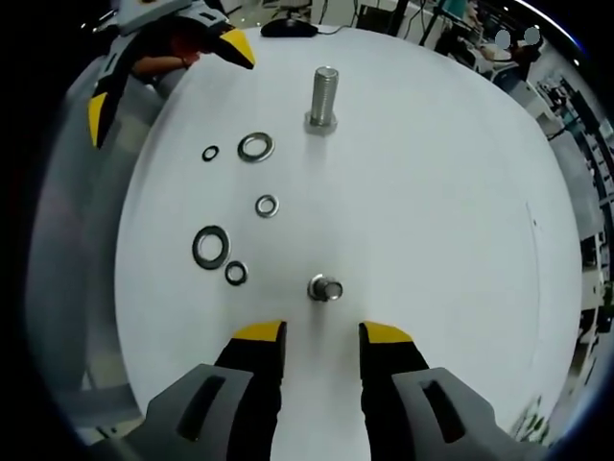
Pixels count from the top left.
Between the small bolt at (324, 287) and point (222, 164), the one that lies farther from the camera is point (222, 164).
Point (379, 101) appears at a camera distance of 7.9 inches.
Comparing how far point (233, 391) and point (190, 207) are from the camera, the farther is point (190, 207).
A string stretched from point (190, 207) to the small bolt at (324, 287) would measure 5.2 inches.
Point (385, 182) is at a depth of 6.7 inches.
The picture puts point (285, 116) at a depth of 7.2 inches.
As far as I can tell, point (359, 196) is 6.5 inches from the camera.
